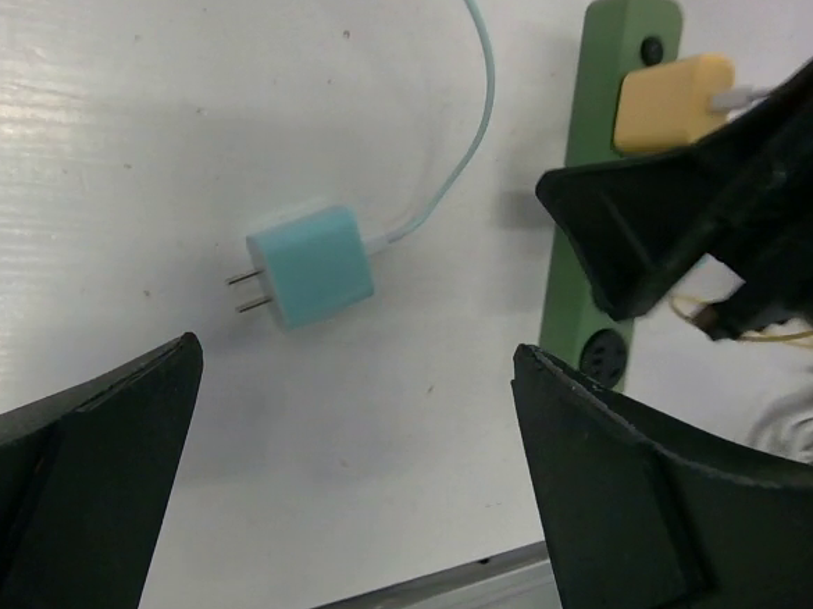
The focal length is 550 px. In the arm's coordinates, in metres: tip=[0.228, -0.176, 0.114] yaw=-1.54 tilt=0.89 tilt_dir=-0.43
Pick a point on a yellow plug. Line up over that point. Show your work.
Yellow plug: pixel (664, 111)
Where the gripper would land: (259, 308)
Error right in the picture ≈ 0.180 m
Error up in the picture ≈ 0.091 m
Picture right, in the arm's axes = (cos(yaw), sin(yaw)) = (cos(-1.54), sin(-1.54)) = (0.031, -1.000)
Picture up, in the arm's axes = (-sin(yaw), cos(yaw)) = (1.000, 0.031)
Move = error right × picture right + error up × picture up = 0.180 × (0.031, -1.000) + 0.091 × (1.000, 0.031) = (0.097, -0.177) m
Target = tip + move = (0.228, -0.176) + (0.097, -0.177) = (0.325, -0.353) m
Distance to move = √(0.097² + (-0.177)²) = 0.202 m
Lined up already (within 0.02 m)? 0.202 ≥ 0.02, so no
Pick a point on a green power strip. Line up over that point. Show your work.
Green power strip: pixel (634, 27)
Where the gripper would land: (259, 308)
Error right in the picture ≈ 0.192 m
Error up in the picture ≈ 0.140 m
Picture right, in the arm's axes = (cos(yaw), sin(yaw)) = (cos(-1.54), sin(-1.54)) = (0.031, -1.000)
Picture up, in the arm's axes = (-sin(yaw), cos(yaw)) = (1.000, 0.031)
Move = error right × picture right + error up × picture up = 0.192 × (0.031, -1.000) + 0.140 × (1.000, 0.031) = (0.146, -0.188) m
Target = tip + move = (0.228, -0.176) + (0.146, -0.188) = (0.374, -0.364) m
Distance to move = √(0.146² + (-0.188)²) = 0.238 m
Lined up already (within 0.02 m)? 0.238 ≥ 0.02, so no
